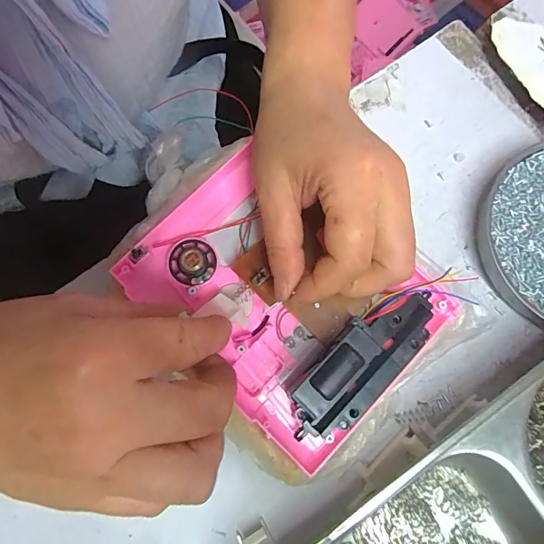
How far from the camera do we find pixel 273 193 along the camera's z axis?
0.693 feet

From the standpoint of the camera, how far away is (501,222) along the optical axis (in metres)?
0.29

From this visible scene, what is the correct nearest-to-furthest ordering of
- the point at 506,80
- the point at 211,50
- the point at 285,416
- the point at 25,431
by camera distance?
the point at 25,431 → the point at 285,416 → the point at 506,80 → the point at 211,50

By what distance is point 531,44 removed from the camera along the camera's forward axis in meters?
0.32

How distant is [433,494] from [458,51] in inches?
12.80

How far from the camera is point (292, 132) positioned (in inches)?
7.98

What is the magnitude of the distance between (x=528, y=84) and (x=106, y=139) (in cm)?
30.6

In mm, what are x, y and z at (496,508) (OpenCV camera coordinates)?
(135, 142, 250)

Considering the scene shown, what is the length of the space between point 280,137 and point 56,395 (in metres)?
0.15

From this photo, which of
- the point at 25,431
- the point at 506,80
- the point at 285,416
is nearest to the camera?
the point at 25,431

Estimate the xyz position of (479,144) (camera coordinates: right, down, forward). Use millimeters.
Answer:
(156, -97, 315)

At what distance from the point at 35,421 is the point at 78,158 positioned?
0.557 feet

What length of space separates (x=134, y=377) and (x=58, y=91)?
0.16m

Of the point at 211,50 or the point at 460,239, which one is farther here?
the point at 211,50

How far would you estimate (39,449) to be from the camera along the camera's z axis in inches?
5.59

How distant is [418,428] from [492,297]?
0.10 m

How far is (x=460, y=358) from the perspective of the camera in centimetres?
28.1

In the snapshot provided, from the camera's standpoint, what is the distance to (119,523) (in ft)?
0.84

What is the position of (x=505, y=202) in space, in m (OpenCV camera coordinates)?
(0.165, -0.049, 0.294)

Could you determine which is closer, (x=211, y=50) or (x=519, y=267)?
(x=519, y=267)

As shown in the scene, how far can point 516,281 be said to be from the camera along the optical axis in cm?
28.1

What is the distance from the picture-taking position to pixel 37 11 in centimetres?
17.7

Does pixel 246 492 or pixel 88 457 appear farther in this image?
pixel 246 492
